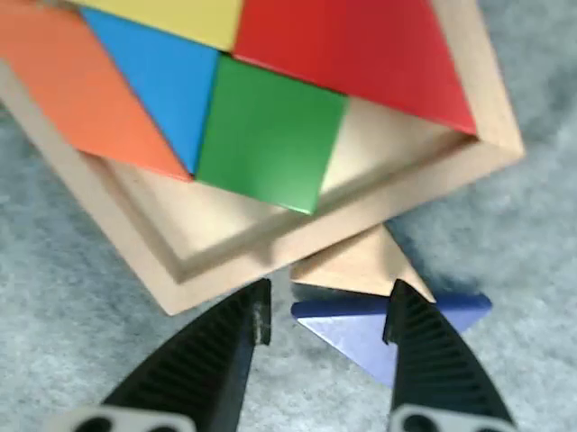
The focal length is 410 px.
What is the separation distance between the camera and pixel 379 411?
0.16 m

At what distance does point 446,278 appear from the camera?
0.14 metres

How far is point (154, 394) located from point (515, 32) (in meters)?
0.12

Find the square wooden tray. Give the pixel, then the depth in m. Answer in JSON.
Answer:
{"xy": [226, 265], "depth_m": 0.129}

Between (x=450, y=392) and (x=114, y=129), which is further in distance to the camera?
(x=114, y=129)

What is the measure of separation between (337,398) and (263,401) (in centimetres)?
2.9

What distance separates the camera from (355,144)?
11.5cm

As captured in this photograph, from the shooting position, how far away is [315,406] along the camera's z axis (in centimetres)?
16.3

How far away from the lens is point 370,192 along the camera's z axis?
11.8 centimetres

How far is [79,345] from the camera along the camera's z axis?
0.502 ft

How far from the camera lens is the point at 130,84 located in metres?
0.11

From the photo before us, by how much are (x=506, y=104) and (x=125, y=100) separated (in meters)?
0.10

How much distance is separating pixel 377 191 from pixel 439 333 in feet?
0.14

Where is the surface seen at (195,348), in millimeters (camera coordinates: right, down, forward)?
(-23, 30, 92)

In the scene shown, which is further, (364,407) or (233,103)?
(364,407)

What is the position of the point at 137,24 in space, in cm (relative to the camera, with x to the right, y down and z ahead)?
(-4.0, -4.7, 10.0)

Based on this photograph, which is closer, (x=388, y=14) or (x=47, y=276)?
(x=388, y=14)

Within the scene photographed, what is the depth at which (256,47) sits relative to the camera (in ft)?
0.33
